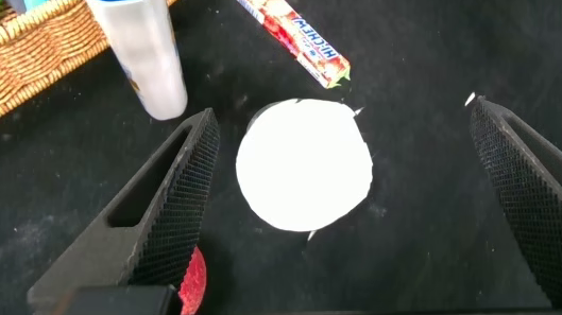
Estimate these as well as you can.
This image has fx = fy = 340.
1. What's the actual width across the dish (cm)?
10.3 cm, roughly.
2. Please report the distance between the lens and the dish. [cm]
I'd estimate 26.1 cm.
